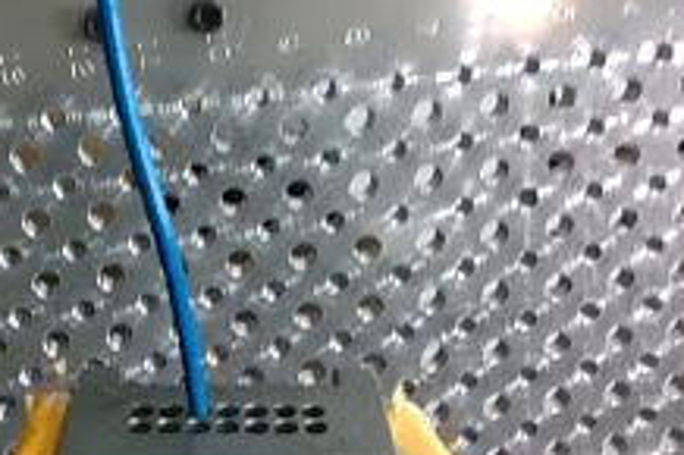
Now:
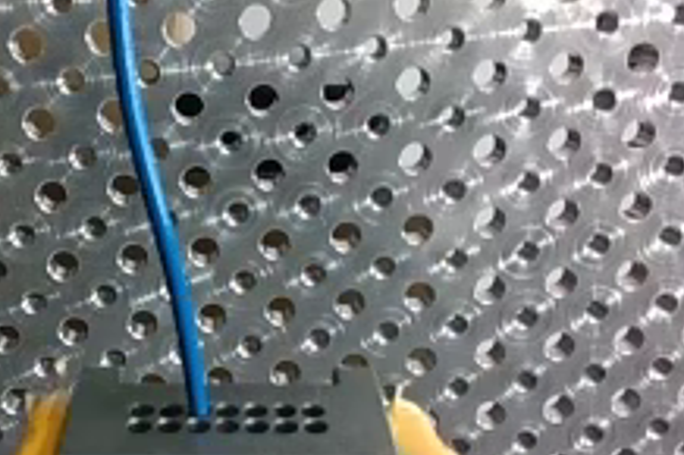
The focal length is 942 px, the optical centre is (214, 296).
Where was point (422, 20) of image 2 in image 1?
[370, 130]
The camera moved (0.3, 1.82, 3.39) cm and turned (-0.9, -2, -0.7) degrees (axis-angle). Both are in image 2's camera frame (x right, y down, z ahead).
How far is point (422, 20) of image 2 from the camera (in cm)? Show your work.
In image 1: (370, 130)
Lens distortion: small
With the camera's turn undone = (370, 130) rotated by (0.9, 2, 0.7) degrees = (407, 116)
Disparity in y = 116 - 20 = 96 px
Pixels from centre = 116 - 296 = -180 px
Depth = (focal length · move down - pixels from centre · move ahead) / disparity = (942 · 1.82 - (-180) · 3.39) / 96 = (1714.44 - (-610.2)) / 96 = 2324.64 / 96 = 24.2 cm
